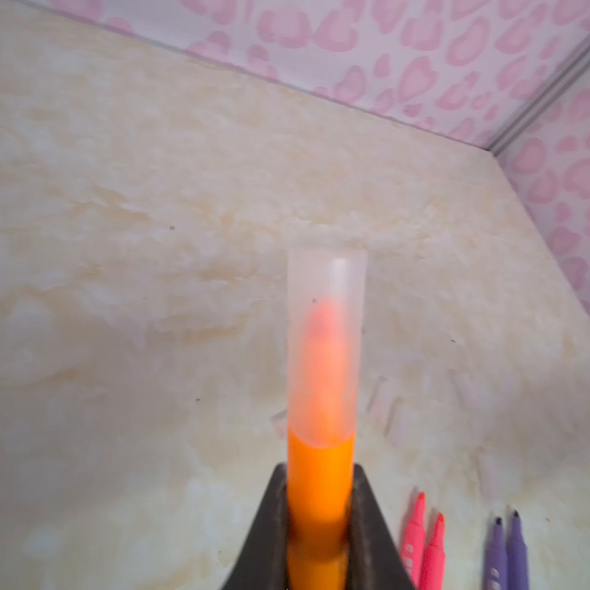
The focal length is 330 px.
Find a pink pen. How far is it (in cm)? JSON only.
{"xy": [412, 547], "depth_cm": 25.2}
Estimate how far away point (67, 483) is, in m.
0.190
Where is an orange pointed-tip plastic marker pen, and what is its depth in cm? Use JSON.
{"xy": [316, 468], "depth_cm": 6.9}
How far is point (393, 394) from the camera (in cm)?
32.1
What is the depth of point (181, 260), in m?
0.285
